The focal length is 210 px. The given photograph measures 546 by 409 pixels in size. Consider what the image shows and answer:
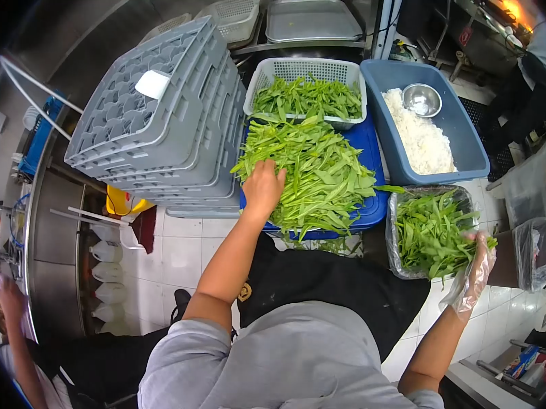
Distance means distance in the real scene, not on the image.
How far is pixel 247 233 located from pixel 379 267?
0.453 meters

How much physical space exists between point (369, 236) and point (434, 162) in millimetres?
495

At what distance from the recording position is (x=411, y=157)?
57.6 cm

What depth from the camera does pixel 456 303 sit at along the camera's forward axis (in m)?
0.227

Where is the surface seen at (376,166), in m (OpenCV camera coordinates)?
(0.330, -0.125, 0.611)

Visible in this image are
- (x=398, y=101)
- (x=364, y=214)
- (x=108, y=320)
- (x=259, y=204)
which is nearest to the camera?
(x=259, y=204)

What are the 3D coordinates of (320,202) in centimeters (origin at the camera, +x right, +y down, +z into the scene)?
(10.7, -0.4, 46.5)

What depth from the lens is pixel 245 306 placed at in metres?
0.491

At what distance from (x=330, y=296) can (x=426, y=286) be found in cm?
34.3

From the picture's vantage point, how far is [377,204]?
22.65 inches

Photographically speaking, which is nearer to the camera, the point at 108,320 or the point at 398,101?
the point at 398,101

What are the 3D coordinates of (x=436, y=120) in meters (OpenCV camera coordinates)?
(0.673, -0.358, 0.625)

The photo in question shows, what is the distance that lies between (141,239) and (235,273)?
1.088 meters

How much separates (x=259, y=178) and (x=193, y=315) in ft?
0.945

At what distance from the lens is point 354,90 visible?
0.607m

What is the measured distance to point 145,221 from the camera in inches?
46.82

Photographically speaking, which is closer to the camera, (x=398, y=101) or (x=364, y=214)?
(x=364, y=214)

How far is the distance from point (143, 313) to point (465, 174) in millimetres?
1801

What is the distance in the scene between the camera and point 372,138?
0.630 m

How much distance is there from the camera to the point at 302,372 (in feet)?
0.645

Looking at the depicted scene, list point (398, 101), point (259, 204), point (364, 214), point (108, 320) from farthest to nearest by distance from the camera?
point (108, 320), point (398, 101), point (364, 214), point (259, 204)

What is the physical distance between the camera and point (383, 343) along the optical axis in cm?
36.6
